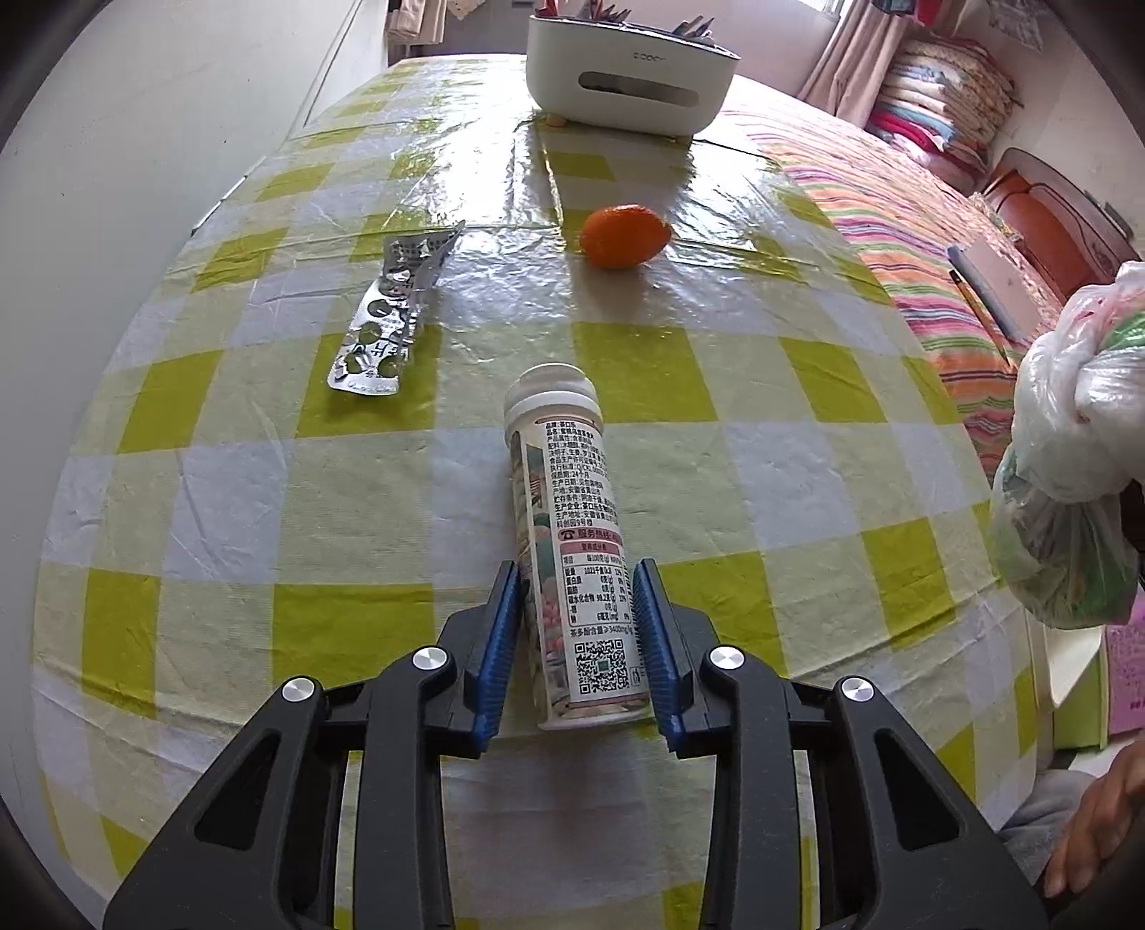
Prompt: Looking at this photo, what's the depth of the orange at (624, 235)?
Response: I'd estimate 19.5 cm.

Prompt: Taking depth into account, what's the distance between the yellow-checked tablecloth at (215, 501) and the empty silver blister pack at (390, 322)?
Response: That's roughly 10.4 cm.

Prompt: 4.9 cm wide hole, the white pill bottle at (558, 458) pass or not
(yes/no)
Response: yes

